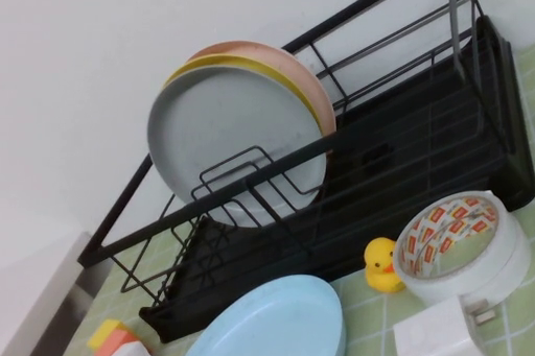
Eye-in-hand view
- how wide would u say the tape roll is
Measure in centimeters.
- 9.0 cm
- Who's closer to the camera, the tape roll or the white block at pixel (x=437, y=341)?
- The white block
